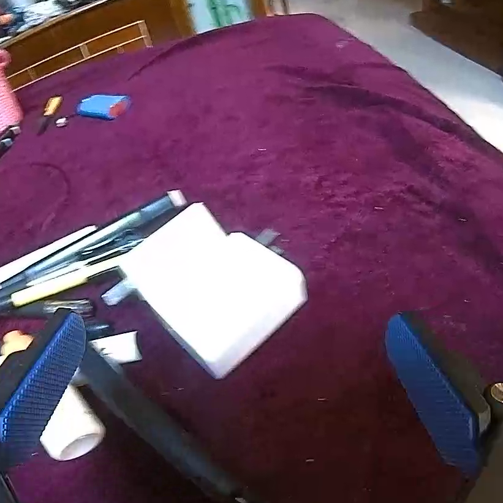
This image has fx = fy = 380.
If the photo were rotated 90 degrees counterclockwise, would the white tube appear above or below the white charger block at (216, 283)?

below

Measuring in pixels up from the bottom edge of the photo, is the white tube at a lesser height than the white charger block at (216, 283)?

yes

If you widened the canvas to add room next to the white charger block at (216, 283) on the side away from the white tube, which edge would you extend, right or left?

right

Treated as a south-up map, would the white charger block at (216, 283) lie to the north of the white tube?

no

